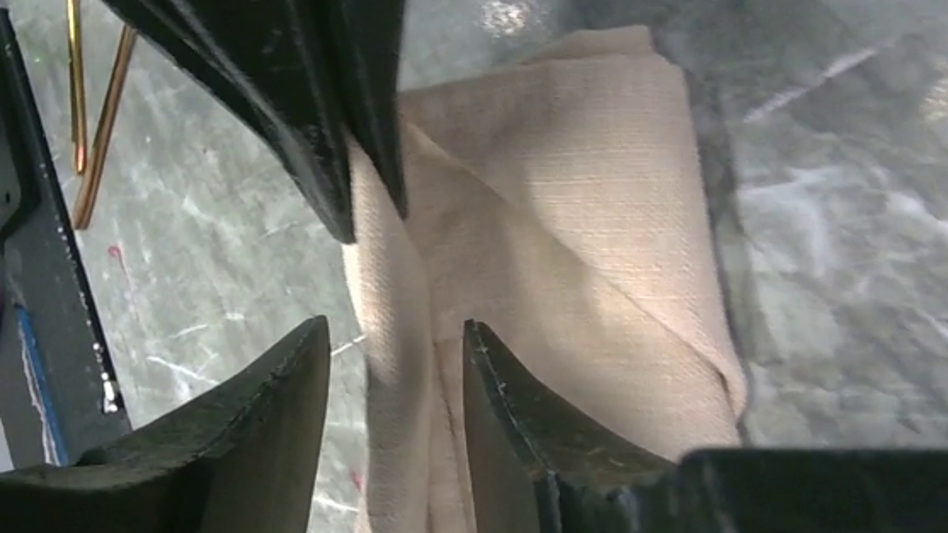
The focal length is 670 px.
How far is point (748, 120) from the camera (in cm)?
15.3
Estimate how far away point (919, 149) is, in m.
0.135
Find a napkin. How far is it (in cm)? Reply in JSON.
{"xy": [593, 223], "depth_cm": 14.9}
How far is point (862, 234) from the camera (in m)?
0.141
